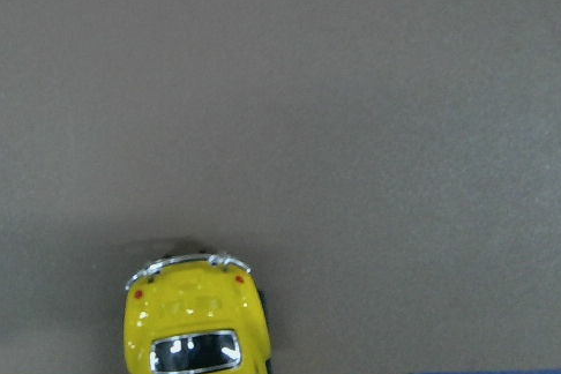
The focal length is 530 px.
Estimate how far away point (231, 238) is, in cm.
19.0
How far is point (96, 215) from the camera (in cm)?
19.0
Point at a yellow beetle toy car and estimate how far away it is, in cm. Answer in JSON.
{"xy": [197, 343], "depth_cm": 15.7}
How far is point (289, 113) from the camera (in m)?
0.19
